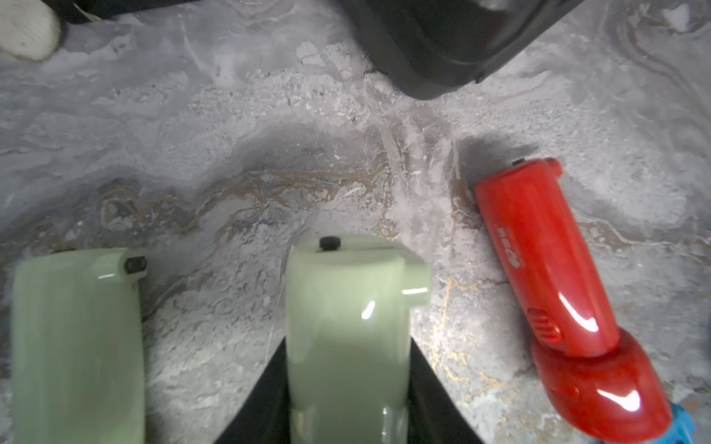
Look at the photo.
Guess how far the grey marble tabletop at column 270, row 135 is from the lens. 13.4 cm
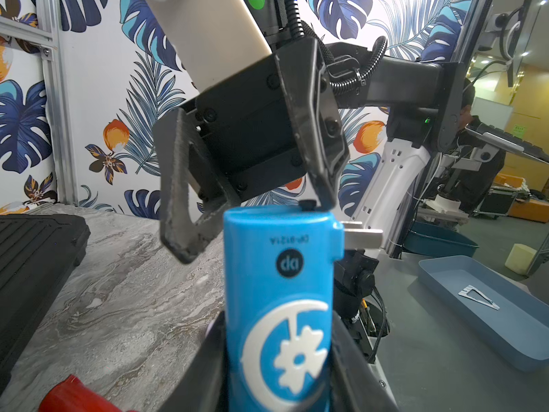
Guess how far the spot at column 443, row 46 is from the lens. 55.6 cm
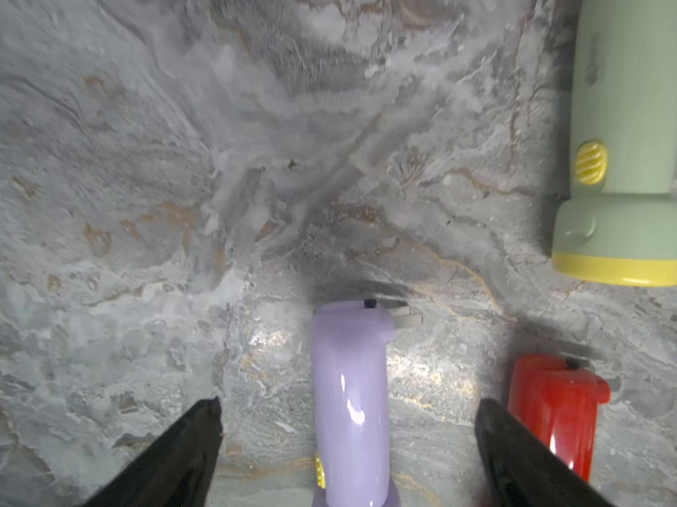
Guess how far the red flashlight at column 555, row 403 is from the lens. 14.2 cm
